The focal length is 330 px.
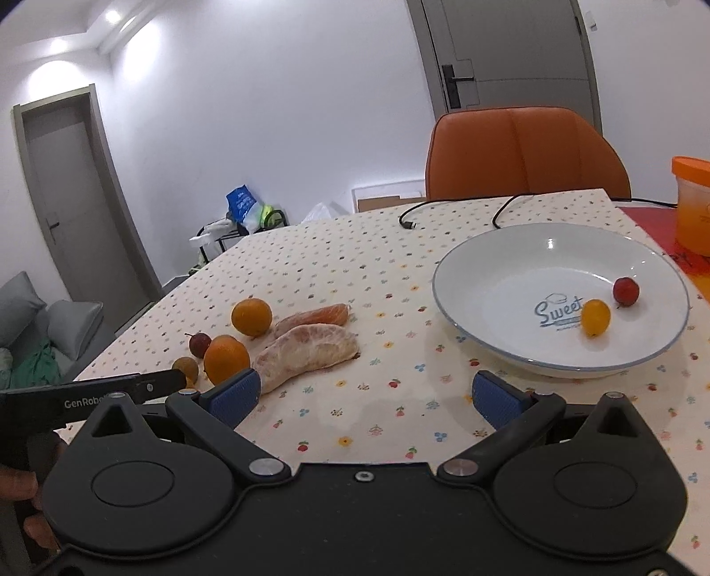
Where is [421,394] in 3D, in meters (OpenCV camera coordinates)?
(0.035, 0.064, 0.204)

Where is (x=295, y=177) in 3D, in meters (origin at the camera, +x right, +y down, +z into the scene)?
(-0.417, -0.695, 1.855)

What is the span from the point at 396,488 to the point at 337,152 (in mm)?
1865

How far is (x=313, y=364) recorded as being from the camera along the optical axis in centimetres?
24.4

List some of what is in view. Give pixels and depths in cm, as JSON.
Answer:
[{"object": "plate", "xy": [496, 265], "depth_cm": 28.7}]

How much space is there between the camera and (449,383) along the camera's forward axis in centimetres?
20.6

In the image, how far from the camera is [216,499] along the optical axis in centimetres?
4.4

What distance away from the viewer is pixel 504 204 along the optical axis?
48.1 cm

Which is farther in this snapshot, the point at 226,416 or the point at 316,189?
the point at 316,189

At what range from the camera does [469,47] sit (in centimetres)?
122.6

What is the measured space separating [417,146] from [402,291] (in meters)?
1.507

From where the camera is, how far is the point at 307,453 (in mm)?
179

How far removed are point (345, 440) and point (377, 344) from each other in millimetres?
91

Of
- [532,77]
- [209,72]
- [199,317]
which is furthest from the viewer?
[209,72]

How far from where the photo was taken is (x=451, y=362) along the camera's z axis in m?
0.222

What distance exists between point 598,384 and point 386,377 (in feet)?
0.471

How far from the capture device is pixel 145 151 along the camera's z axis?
202.1cm

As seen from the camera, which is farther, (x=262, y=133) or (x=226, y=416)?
(x=262, y=133)
